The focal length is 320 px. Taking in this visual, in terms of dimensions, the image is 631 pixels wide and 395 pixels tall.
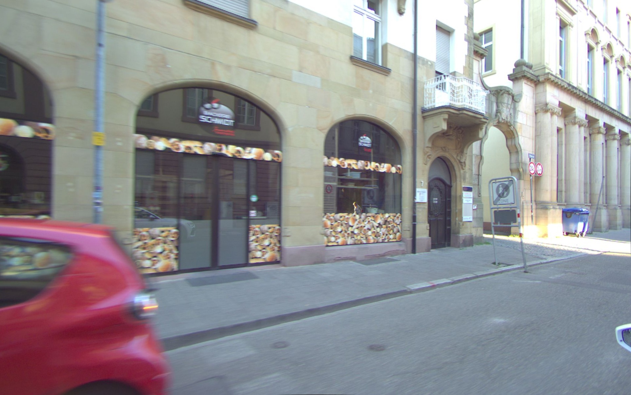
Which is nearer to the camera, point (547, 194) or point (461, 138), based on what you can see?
point (461, 138)

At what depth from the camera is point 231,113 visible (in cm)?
673

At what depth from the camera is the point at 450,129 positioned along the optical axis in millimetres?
10988

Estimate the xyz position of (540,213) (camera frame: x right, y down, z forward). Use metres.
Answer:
(10.32, 0.61, 15.00)

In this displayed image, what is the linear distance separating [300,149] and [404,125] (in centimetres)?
377

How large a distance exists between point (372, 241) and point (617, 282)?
204 inches

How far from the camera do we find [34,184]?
9342 millimetres

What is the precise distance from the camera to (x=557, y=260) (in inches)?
356

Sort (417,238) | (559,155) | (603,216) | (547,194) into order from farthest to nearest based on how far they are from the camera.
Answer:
(603,216), (559,155), (547,194), (417,238)

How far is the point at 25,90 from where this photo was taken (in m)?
7.00

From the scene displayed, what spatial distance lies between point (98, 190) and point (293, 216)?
3.77 meters

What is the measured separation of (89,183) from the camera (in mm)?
5243

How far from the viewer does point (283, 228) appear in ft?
23.9

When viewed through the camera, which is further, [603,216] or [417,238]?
[603,216]

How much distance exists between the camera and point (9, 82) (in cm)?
672

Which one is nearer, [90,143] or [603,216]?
[90,143]

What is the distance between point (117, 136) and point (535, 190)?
1680 centimetres

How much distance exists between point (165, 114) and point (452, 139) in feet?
29.6

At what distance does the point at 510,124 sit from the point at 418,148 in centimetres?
695

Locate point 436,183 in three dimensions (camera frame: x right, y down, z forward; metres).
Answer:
(4.07, -0.55, 11.08)

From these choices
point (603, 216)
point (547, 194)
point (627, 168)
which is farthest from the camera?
point (627, 168)

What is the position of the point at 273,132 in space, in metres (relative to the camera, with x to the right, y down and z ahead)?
(-1.06, -1.55, 7.79)

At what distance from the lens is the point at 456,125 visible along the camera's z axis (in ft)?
36.6
